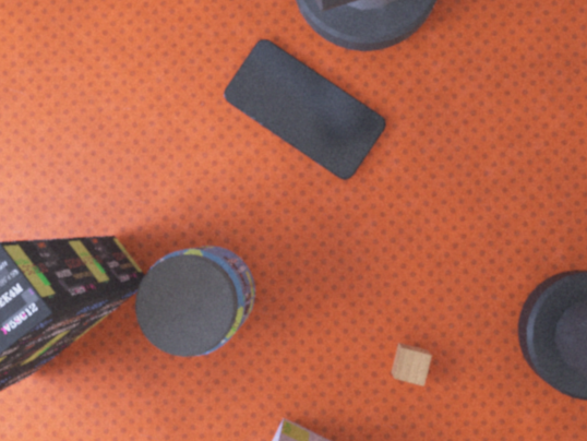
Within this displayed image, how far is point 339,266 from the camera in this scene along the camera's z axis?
1.954ft

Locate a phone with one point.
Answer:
(304, 109)

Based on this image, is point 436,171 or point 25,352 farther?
point 436,171

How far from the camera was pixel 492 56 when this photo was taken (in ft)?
1.93

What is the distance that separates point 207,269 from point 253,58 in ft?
0.72

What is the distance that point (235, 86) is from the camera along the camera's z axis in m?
0.59

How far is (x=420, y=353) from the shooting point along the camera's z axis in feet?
1.86

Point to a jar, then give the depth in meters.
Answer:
(194, 300), 0.497 meters

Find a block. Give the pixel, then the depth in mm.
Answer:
(411, 364), 568 mm

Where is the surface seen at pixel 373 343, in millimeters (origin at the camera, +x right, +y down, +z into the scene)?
(77, 118, 593)

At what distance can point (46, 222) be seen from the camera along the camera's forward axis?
613 millimetres

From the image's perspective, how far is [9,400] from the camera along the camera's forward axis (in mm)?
614

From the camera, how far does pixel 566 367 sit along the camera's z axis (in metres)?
0.55

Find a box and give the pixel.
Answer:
[36, 305]

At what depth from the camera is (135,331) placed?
607mm

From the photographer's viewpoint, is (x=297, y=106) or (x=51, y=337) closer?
(x=51, y=337)

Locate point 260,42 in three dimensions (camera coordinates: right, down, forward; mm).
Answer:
(-32, -172, 593)

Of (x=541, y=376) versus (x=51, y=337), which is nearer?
(x=51, y=337)

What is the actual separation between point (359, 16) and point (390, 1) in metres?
0.03

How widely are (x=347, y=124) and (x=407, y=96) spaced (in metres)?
0.07

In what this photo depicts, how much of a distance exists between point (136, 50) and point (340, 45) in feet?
0.66
